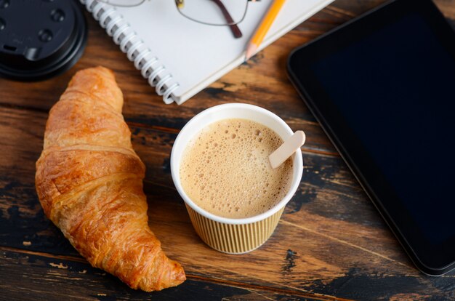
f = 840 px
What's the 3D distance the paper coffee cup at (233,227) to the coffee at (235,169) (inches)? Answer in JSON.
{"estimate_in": 1.5}
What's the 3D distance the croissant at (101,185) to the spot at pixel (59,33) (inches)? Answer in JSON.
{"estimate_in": 4.8}
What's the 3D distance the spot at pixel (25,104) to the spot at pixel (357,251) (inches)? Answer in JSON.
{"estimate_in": 10.2}
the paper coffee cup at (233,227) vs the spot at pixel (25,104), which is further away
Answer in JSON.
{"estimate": "spot at pixel (25,104)"}
